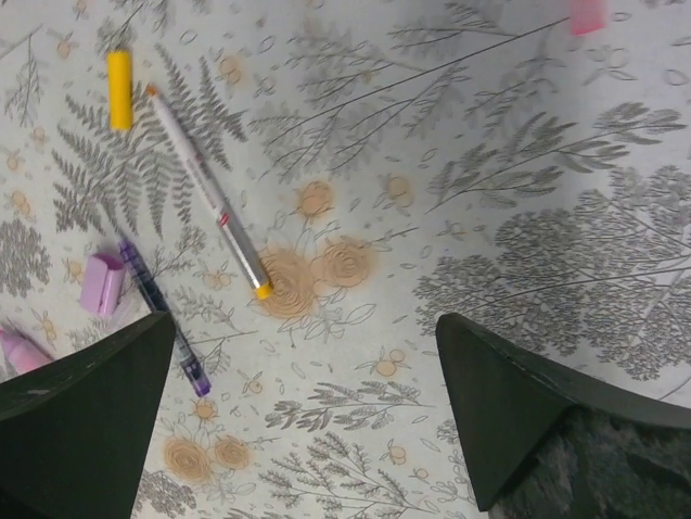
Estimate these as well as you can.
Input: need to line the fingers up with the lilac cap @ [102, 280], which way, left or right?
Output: Left.
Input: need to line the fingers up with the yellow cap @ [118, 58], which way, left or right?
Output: Left.
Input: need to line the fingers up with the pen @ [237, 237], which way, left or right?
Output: Left.
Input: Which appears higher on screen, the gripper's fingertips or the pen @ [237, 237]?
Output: The pen @ [237, 237].
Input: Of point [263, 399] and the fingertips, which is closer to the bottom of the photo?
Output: Point [263, 399].
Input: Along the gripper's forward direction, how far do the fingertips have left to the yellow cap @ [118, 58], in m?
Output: 0.166 m.
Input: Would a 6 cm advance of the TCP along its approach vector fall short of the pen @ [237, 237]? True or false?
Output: True.
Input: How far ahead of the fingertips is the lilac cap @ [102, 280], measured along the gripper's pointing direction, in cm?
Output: 10.1 cm.
